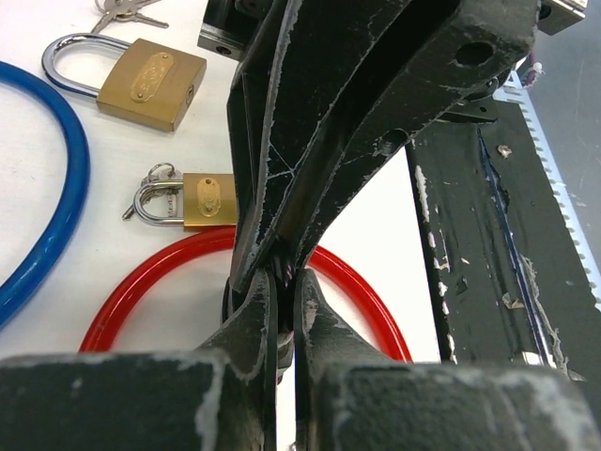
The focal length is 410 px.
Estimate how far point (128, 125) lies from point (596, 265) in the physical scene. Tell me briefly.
About 33.5 cm, straight-line.
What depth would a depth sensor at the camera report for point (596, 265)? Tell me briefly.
28.7 cm, roughly.
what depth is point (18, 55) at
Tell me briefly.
About 26.8 cm.
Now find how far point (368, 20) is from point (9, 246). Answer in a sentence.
It's about 21.6 cm.
